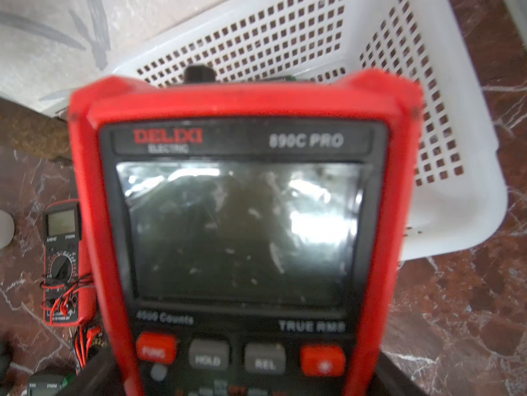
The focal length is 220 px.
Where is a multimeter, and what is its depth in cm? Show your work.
Pixel: (246, 187)
Endpoints: (84, 233), (403, 233)
Size in pixels = 403 - 84 = 319 px
Actual size ~ 7.6 cm
Depth = focal length * actual size / size in pixels = 220 * 7.6 / 319 = 5.2 cm
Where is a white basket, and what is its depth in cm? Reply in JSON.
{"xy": [312, 40], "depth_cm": 26.7}
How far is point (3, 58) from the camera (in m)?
0.359
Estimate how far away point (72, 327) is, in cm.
38.7
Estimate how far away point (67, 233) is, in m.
0.364
